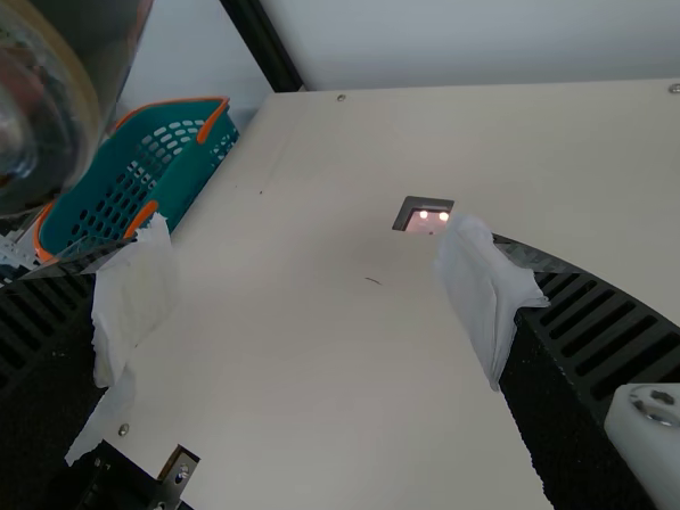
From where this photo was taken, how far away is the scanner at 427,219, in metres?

0.517m.

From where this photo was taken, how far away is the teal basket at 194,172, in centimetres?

72.1cm.

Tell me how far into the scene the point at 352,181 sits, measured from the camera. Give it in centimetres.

59.9cm.

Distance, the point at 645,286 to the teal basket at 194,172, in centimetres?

62.4cm.

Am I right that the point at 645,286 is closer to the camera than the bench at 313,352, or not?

Yes.

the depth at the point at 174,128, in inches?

35.9in.

